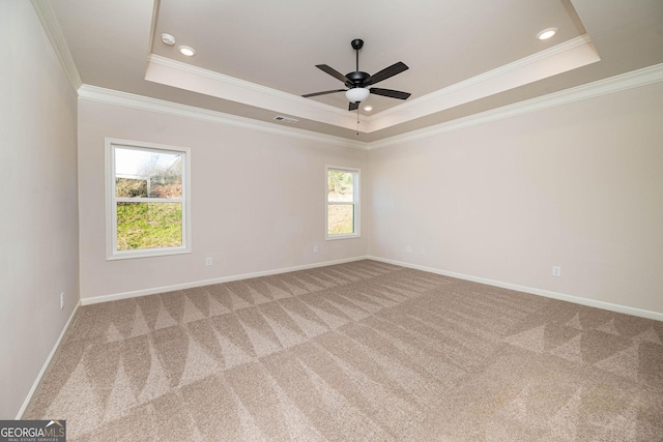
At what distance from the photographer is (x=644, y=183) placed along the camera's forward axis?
2.97m

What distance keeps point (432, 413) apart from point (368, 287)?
2516mm

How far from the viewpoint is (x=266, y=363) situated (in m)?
2.10

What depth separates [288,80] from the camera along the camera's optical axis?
12.2 feet

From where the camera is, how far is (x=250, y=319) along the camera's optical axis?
9.61 feet

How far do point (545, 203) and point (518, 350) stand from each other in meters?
2.34

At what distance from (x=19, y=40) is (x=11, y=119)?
0.55 m

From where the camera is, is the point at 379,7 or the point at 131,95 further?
the point at 131,95

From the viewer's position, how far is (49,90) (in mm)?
2213

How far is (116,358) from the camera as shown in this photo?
7.11 ft

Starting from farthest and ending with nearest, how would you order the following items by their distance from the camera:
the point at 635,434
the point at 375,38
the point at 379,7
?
the point at 375,38, the point at 379,7, the point at 635,434

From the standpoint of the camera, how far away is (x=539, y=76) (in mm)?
3137

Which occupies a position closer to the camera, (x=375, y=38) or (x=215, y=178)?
(x=375, y=38)

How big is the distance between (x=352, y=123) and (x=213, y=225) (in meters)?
3.15

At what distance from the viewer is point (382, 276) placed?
4715 millimetres

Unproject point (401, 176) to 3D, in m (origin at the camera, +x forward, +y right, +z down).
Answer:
(5.54, 1.47, -0.94)

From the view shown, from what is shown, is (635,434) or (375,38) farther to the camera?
(375,38)

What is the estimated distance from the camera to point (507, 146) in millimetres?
4008

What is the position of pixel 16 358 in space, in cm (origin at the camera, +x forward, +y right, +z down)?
(153, -184, 80)

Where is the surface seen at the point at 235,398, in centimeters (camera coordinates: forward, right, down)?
(172, -63, 116)

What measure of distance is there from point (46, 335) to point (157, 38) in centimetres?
295

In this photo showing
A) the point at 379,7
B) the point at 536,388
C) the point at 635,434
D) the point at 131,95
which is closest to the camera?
the point at 635,434

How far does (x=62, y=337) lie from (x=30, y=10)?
265 cm
